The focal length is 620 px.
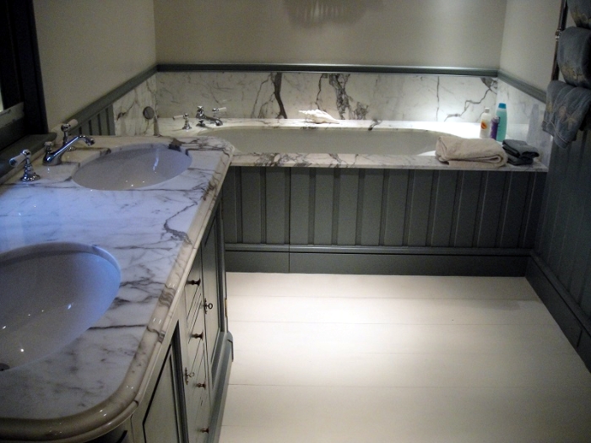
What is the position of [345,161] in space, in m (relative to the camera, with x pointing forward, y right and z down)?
(2.78, 0.23, -0.27)

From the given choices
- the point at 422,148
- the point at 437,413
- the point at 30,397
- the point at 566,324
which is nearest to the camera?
the point at 30,397

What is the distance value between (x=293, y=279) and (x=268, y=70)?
1291 mm

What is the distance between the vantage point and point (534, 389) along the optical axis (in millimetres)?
2182

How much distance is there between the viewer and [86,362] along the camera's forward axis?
88cm

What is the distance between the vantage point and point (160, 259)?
119 cm

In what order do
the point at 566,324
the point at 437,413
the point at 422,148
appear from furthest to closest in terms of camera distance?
the point at 422,148 → the point at 566,324 → the point at 437,413

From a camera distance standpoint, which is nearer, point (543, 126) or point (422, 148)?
point (543, 126)

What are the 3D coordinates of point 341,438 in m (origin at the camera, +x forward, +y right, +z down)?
(1.95, 0.15, 0.68)

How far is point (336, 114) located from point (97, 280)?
8.51 ft

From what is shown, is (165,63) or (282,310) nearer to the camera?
(282,310)

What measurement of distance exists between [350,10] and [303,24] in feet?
0.89

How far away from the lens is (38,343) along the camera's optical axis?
3.73ft

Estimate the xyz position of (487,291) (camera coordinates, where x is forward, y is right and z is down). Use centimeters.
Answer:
(284, 88, 32)

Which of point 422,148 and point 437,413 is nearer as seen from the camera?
point 437,413

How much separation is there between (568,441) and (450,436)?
370 millimetres

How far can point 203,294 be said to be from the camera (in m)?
1.66

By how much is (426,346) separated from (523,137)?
4.26ft

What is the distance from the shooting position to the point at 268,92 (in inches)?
140

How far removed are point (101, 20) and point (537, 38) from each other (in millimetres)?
2011

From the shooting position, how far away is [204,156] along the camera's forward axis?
1849 millimetres

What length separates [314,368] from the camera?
227 cm

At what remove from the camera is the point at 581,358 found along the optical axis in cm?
235
